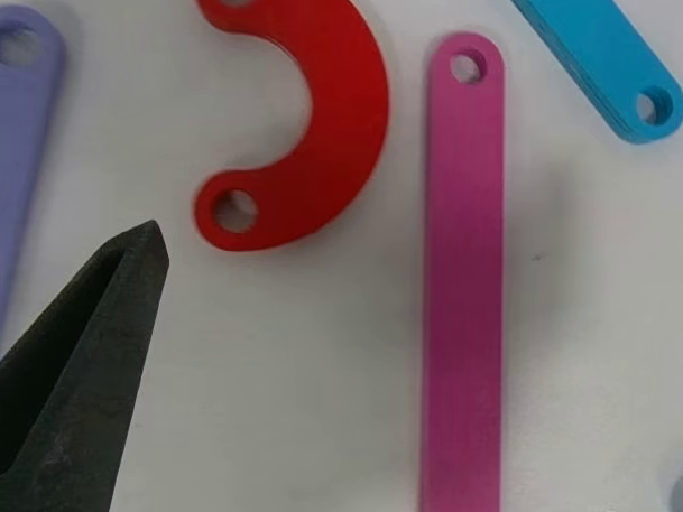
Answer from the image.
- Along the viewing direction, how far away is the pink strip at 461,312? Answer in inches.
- about 6.7 in
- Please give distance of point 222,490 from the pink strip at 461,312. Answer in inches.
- about 2.7 in
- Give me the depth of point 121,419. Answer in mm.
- about 101 mm
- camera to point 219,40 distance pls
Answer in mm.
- about 172 mm
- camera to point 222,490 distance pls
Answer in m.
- about 0.166 m
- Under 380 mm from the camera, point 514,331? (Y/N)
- Y
